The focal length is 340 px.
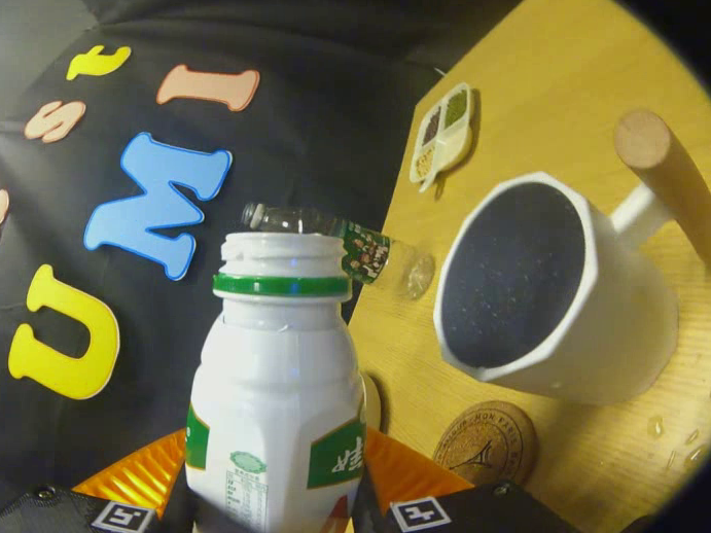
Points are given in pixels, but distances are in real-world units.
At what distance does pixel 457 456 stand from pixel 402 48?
1044 mm

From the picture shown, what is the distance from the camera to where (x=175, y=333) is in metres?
0.631

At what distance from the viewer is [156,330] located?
62.2cm

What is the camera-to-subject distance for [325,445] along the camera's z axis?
8.1 centimetres

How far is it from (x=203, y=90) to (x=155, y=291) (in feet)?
2.048

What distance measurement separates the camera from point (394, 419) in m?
0.319

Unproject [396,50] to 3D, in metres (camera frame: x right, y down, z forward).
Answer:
(0.167, -0.715, 0.787)

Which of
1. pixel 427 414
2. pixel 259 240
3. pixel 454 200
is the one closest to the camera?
pixel 259 240

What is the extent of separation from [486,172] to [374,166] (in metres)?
0.468

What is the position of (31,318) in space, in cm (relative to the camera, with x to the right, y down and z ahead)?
(-78.3, 13.3, 53.3)

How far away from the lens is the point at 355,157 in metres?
0.785

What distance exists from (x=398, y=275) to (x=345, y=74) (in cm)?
75.8

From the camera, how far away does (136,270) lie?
2.082 feet

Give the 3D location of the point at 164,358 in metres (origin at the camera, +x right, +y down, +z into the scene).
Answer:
(-0.404, 0.227, 0.613)

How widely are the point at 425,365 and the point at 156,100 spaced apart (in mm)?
937

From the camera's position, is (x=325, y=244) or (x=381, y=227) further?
(x=381, y=227)

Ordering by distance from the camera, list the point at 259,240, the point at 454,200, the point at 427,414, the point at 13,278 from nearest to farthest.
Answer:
1. the point at 259,240
2. the point at 427,414
3. the point at 454,200
4. the point at 13,278

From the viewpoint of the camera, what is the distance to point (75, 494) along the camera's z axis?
0.045 metres

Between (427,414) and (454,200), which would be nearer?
(427,414)

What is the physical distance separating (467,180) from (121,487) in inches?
18.13

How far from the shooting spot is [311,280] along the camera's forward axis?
0.289 feet

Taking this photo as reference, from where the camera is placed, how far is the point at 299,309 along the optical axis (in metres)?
0.087
